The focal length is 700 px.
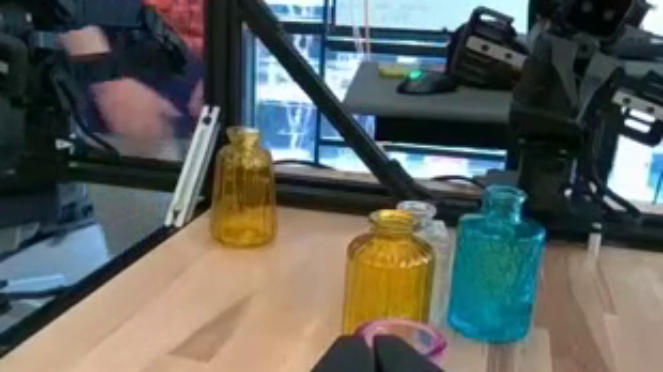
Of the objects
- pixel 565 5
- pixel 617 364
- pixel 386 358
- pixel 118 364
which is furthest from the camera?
pixel 565 5

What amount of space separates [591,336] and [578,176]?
258 mm

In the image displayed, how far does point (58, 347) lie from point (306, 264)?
0.243 meters

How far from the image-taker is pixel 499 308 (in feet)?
1.664

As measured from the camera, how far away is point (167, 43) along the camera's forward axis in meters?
0.946

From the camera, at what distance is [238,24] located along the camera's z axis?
0.770 meters

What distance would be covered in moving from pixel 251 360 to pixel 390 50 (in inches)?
121.26

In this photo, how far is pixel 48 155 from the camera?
2.892ft

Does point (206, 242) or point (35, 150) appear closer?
point (206, 242)

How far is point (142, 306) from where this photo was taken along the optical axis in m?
0.540

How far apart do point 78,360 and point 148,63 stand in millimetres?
559

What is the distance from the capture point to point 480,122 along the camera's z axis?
111.1 cm

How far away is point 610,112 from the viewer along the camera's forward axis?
597mm

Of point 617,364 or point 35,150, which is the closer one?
point 617,364

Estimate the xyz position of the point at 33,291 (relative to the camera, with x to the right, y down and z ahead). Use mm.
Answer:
(-233, 83, 527)

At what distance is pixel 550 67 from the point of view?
56.0 centimetres

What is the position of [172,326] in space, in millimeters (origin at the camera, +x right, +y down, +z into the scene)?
(-120, 106, 511)

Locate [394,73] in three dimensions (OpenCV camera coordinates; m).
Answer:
(0.124, -0.221, 1.419)

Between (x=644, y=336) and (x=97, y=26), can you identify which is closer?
(x=644, y=336)

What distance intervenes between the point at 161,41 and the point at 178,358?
57.7cm

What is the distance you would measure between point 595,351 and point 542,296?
94mm

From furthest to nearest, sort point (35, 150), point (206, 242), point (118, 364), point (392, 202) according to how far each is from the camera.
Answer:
point (35, 150) > point (392, 202) > point (206, 242) > point (118, 364)

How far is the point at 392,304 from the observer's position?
18.24 inches
